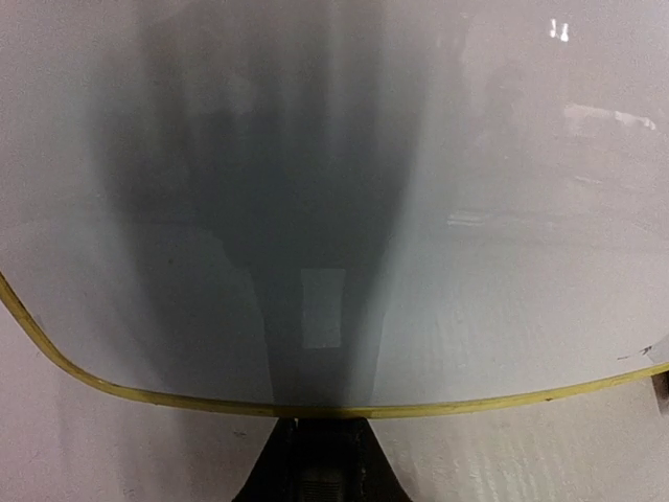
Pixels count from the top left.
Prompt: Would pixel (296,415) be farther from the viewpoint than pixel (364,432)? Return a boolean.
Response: true

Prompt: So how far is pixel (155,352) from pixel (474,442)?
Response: 105 millimetres

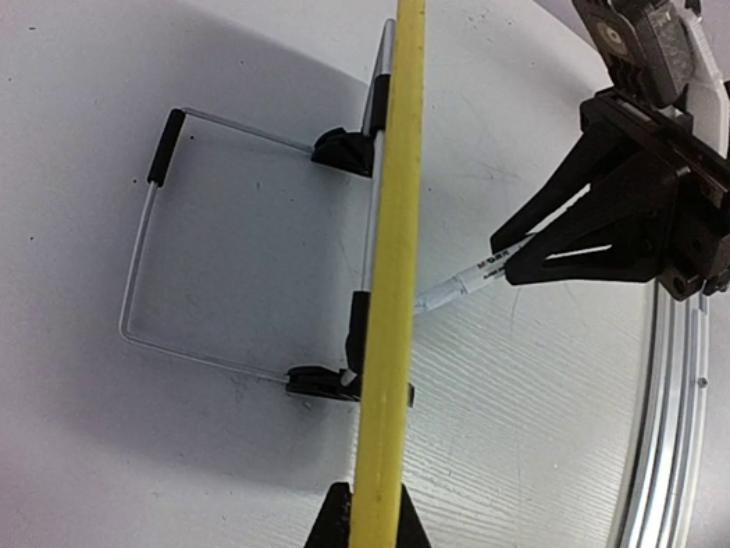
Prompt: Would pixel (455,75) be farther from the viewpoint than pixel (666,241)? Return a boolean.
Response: true

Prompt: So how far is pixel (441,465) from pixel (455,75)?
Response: 336 millimetres

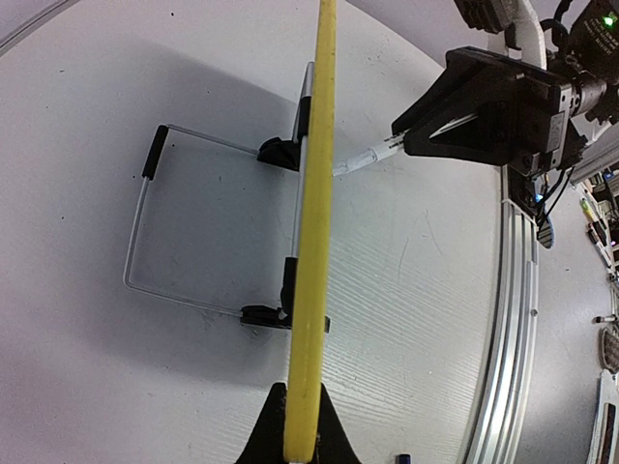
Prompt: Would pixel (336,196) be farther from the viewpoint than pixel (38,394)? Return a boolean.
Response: true

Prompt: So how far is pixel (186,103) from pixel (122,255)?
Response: 169 millimetres

